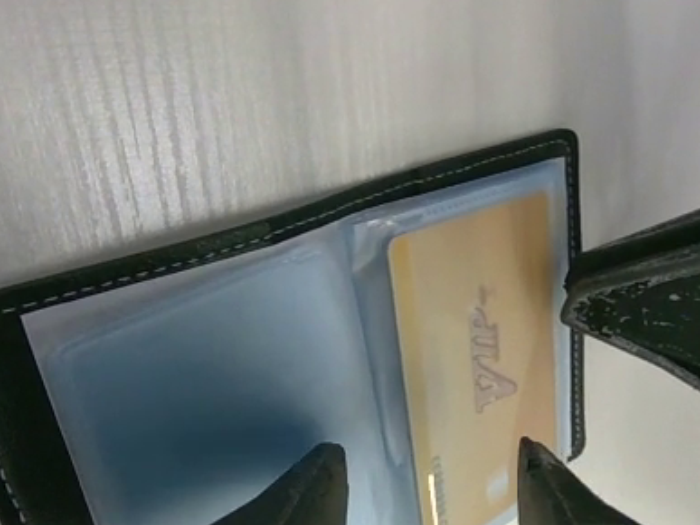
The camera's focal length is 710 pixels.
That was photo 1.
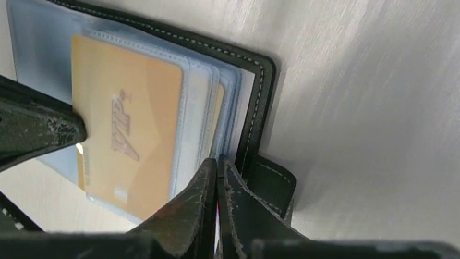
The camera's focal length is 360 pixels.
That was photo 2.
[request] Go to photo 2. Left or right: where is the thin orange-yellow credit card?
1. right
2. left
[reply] 2
